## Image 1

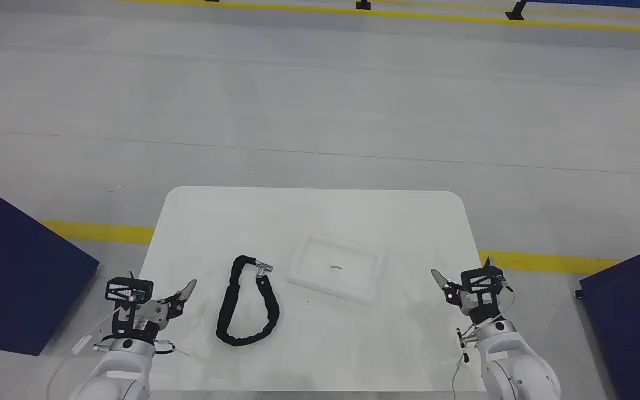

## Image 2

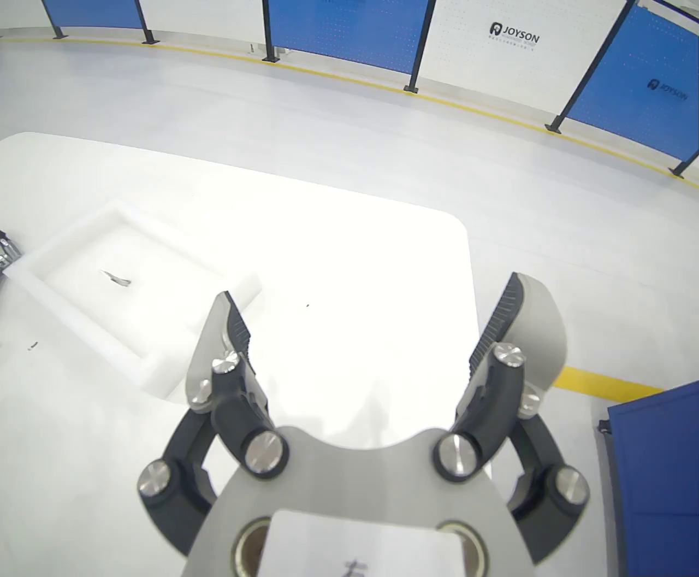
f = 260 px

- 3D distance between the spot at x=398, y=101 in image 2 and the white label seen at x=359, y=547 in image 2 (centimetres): 280.5
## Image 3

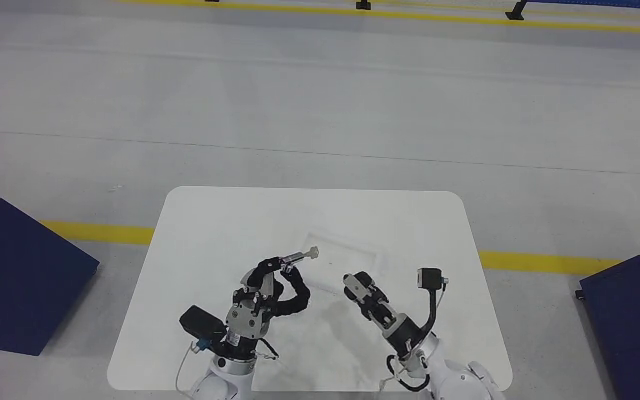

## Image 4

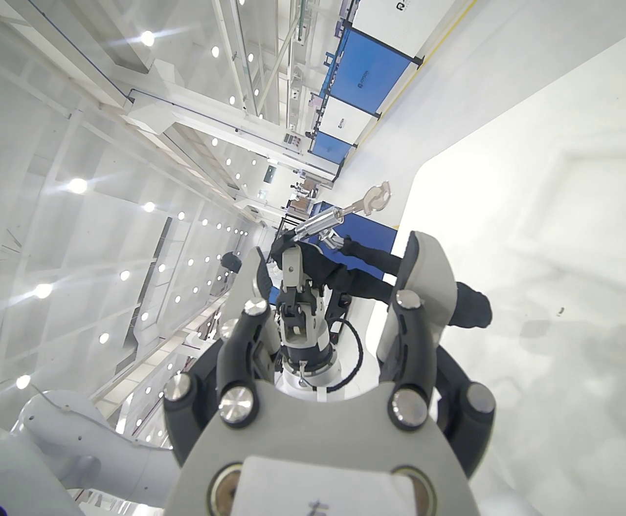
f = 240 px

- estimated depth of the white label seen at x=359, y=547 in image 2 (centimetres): 4.3
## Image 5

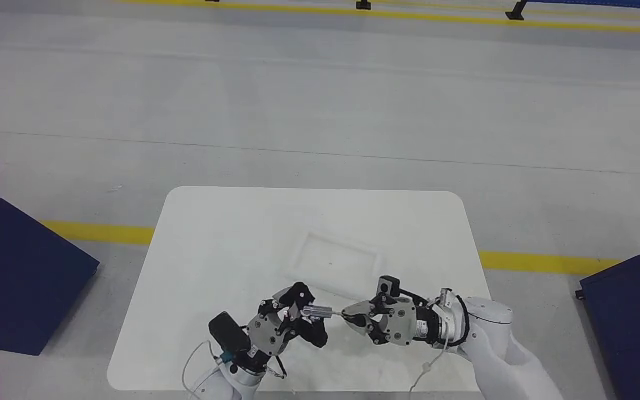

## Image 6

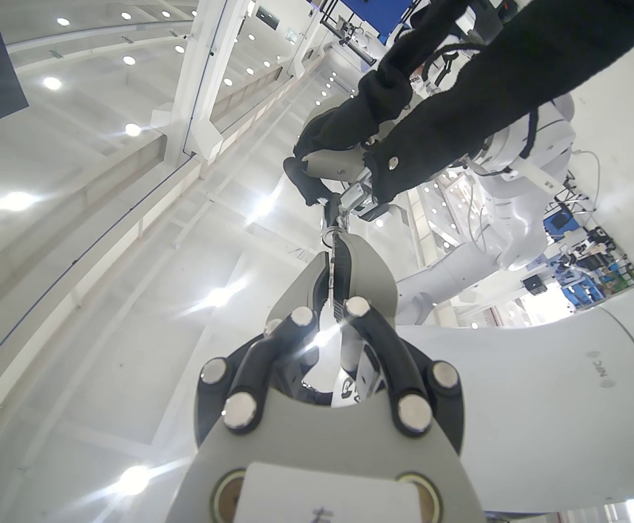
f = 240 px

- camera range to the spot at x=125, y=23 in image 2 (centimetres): 237.3
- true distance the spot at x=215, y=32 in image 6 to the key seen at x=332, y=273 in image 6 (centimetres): 424.1
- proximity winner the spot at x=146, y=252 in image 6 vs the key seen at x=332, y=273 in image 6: key seen at x=332, y=273 in image 6
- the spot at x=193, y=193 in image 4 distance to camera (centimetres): 650.8
